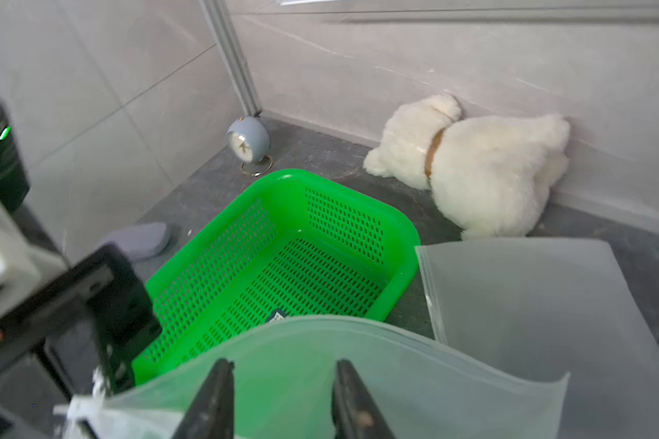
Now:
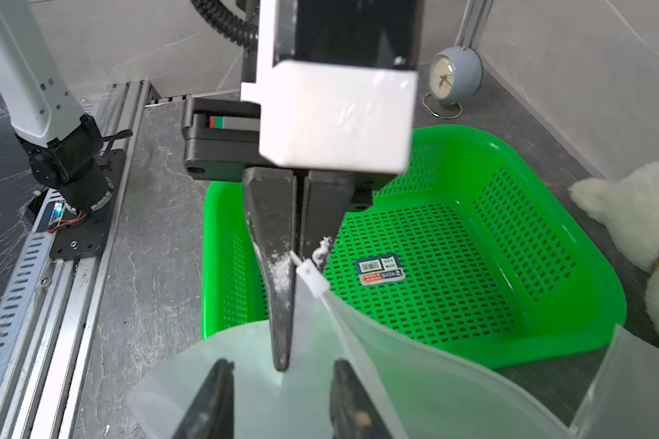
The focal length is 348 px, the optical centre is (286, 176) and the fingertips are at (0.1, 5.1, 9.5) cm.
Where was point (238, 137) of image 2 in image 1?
out of view
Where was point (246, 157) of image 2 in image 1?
out of view
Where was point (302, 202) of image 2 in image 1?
[54, 368]
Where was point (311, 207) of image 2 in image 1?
[65, 363]
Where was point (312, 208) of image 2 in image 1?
[67, 364]
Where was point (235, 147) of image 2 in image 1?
out of view
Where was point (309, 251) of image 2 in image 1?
[88, 391]
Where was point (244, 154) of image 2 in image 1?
out of view
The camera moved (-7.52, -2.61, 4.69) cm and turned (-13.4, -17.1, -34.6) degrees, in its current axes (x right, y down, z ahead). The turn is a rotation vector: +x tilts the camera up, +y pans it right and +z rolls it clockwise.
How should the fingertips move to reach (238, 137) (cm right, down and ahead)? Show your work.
Same point in image 1: out of view, so can't triangulate
Depth: about 14.6 cm
Right of the camera = (x - centre x) * depth / focal length = (238 - 286) * 14.6 / 348 = -2.0 cm
Down from the camera = (y - centre y) * depth / focal length = (137 - 176) * 14.6 / 348 = -1.6 cm
From the fingertips = (right, down, depth) - fingertips = (-2.0, -1.6, 14.6) - (0.1, 5.1, 9.5) = (-2.1, -6.7, 5.1) cm
Between the fingers? no
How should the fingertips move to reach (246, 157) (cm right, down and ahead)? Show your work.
Same point in image 1: out of view, so can't triangulate
Depth: about 14.3 cm
Right of the camera = (x - centre x) * depth / focal length = (246 - 286) * 14.3 / 348 = -1.6 cm
Down from the camera = (y - centre y) * depth / focal length = (157 - 176) * 14.3 / 348 = -0.8 cm
From the fingertips = (right, down, depth) - fingertips = (-1.6, -0.8, 14.3) - (0.1, 5.1, 9.5) = (-1.7, -5.9, 4.8) cm
Between the fingers? no
